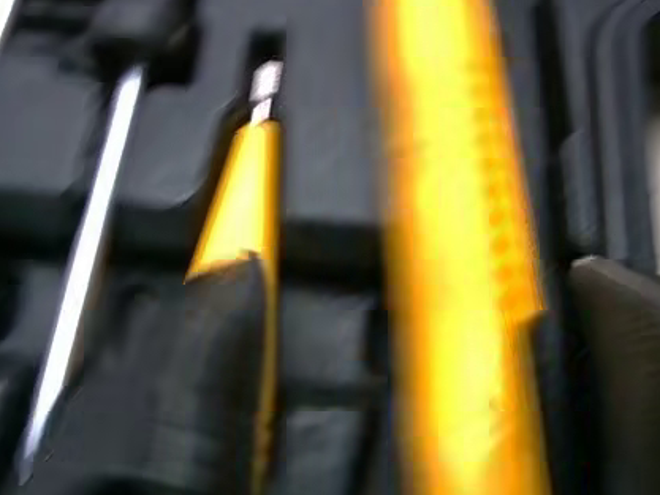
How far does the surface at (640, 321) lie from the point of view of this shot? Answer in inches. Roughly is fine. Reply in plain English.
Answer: In camera coordinates, the surface at (640, 321) has a depth of 3 in.
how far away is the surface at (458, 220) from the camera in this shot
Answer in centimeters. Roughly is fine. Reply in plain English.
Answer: From where the picture was taken, the surface at (458, 220) is about 10 cm away.
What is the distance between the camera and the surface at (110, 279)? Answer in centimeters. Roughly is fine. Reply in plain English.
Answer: The z-distance from the camera to the surface at (110, 279) is 11 cm.
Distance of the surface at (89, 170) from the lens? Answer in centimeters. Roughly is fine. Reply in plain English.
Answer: Along the camera's viewing axis, the surface at (89, 170) is 11 cm out.
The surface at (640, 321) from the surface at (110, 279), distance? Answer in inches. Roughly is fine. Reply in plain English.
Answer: The surface at (110, 279) lies at a distance from the surface at (640, 321) of about 3 in.
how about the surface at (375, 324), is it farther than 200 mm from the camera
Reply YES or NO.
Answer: NO
